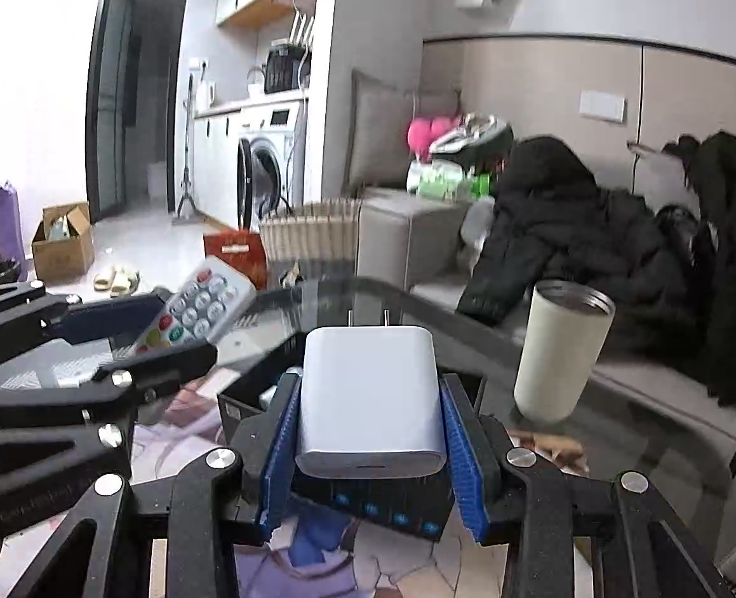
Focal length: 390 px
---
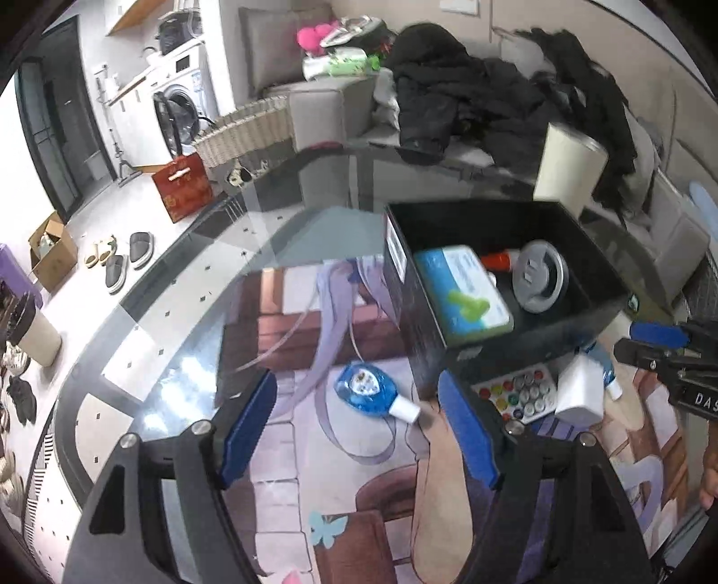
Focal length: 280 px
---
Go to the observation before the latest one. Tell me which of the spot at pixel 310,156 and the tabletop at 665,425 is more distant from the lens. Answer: spot at pixel 310,156
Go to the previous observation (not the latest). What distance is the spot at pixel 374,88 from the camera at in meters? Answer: 1.387
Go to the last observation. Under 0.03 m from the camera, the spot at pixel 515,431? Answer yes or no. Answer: no
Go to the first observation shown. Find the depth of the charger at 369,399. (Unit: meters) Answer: 0.104
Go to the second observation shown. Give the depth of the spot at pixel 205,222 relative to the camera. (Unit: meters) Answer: 0.326
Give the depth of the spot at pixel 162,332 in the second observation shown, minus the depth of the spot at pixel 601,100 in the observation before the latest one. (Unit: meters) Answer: -0.839
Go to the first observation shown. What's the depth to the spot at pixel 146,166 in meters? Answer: 3.075
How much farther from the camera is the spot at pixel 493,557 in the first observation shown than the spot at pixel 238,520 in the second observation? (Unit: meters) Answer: 0.096
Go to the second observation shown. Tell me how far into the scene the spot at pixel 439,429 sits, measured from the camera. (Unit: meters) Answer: 0.158
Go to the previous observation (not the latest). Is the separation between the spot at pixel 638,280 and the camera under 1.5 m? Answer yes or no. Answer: yes
